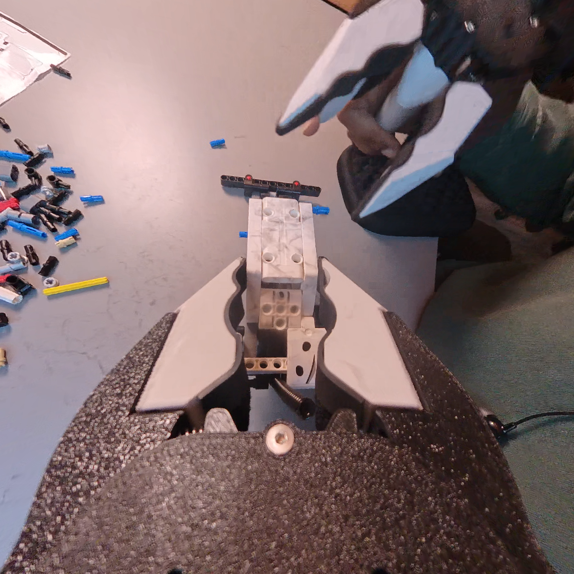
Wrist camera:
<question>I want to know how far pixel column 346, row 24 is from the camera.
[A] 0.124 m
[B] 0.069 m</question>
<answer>A</answer>
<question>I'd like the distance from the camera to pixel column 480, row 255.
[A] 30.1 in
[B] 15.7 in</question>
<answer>B</answer>
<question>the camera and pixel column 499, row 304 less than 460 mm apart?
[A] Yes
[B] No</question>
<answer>A</answer>
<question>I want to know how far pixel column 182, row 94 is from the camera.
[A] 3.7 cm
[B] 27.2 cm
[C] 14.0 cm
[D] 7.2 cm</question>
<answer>B</answer>
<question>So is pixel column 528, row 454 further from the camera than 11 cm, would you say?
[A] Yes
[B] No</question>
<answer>A</answer>
